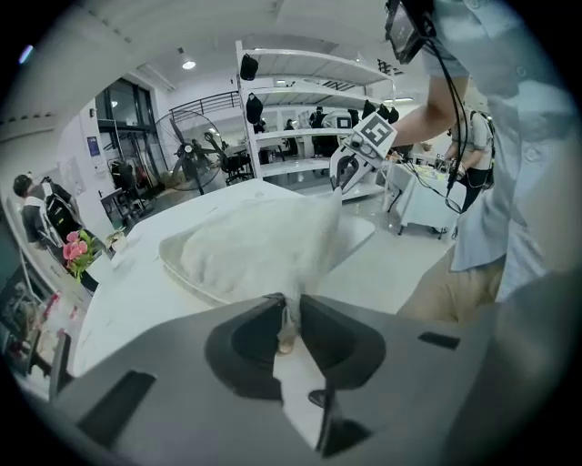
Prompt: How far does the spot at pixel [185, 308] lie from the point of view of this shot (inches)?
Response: approximately 6.0 in

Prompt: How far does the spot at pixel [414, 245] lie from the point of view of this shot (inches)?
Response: approximately 43.8 in

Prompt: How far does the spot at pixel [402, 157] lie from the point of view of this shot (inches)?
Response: approximately 68.8 in

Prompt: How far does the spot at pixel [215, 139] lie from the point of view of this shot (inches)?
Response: approximately 46.2 in

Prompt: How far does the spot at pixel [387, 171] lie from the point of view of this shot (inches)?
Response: approximately 71.7 in

